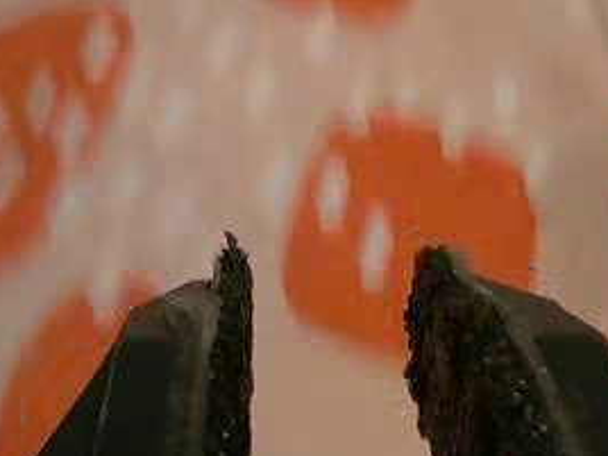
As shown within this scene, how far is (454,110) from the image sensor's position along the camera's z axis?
0.809 feet

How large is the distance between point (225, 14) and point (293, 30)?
20mm

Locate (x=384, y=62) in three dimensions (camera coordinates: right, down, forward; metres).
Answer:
(0.021, -0.044, 0.250)

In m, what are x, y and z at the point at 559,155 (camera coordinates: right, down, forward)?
(0.067, -0.019, 0.252)

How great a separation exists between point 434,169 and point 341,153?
2.4 centimetres

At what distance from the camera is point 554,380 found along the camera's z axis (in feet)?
0.251

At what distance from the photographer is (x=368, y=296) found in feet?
0.725

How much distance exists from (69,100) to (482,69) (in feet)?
0.367

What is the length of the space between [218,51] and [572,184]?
0.329ft

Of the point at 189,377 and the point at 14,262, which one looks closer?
the point at 189,377

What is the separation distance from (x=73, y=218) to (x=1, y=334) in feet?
0.110

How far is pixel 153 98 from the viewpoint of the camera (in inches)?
9.61

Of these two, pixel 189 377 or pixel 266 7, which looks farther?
pixel 266 7

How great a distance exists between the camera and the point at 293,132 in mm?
238

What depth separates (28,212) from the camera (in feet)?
0.767

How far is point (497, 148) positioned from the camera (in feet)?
0.801

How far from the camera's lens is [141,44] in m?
0.254

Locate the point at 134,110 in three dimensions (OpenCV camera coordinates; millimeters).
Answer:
(-45, -31, 243)

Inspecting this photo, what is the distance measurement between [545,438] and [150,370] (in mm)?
32

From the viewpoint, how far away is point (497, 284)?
97 mm
